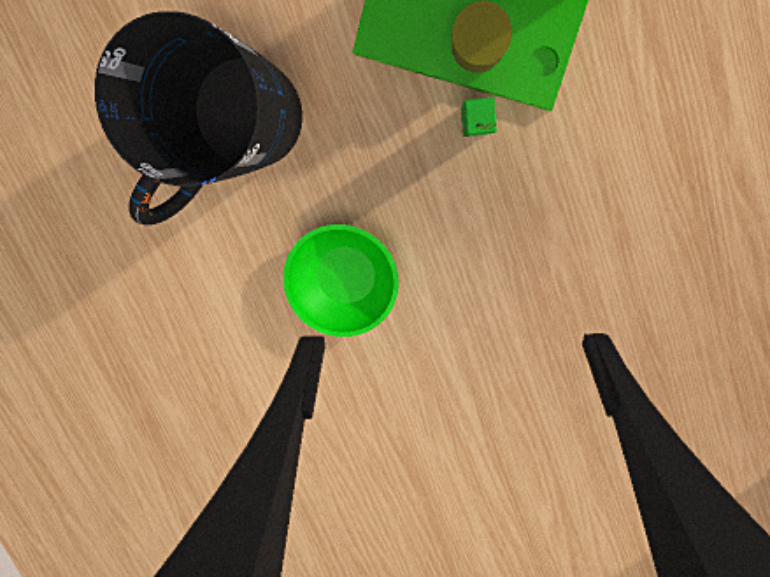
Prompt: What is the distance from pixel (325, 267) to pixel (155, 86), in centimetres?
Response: 15.5 centimetres.

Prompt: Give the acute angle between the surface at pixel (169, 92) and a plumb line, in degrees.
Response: 4°.

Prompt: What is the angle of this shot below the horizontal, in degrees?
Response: 73°.

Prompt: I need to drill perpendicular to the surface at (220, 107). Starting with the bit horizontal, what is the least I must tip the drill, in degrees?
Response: 90°.

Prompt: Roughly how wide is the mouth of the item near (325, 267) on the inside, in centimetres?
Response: 7.3 centimetres.

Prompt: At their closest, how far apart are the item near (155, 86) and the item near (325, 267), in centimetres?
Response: 5.1 centimetres.

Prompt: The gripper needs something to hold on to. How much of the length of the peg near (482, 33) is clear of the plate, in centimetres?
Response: 3.2 centimetres.

